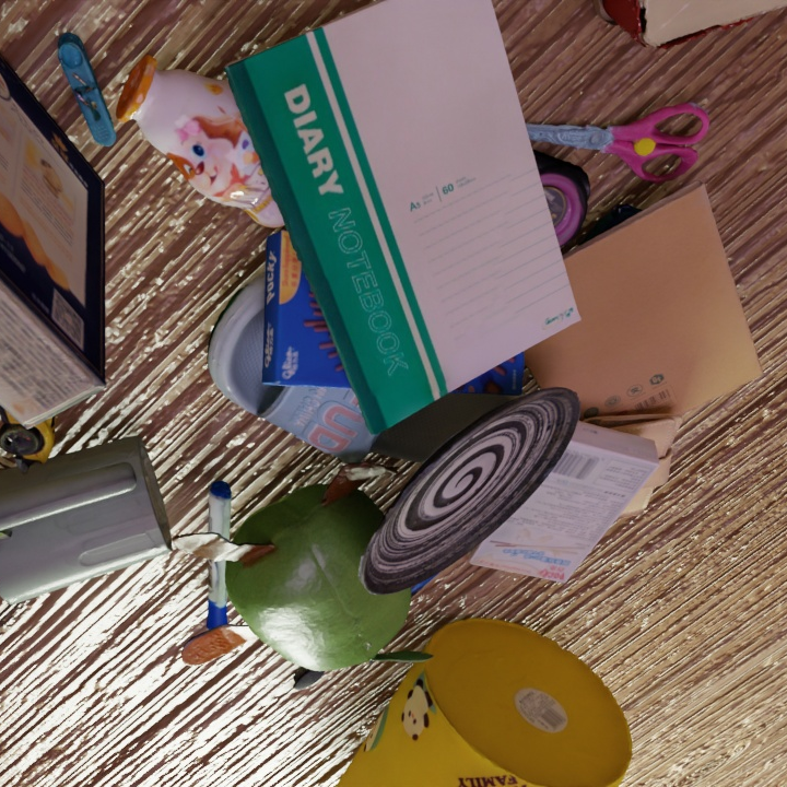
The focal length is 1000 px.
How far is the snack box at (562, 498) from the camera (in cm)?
74.8
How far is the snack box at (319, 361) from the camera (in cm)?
57.7
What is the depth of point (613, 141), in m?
0.59
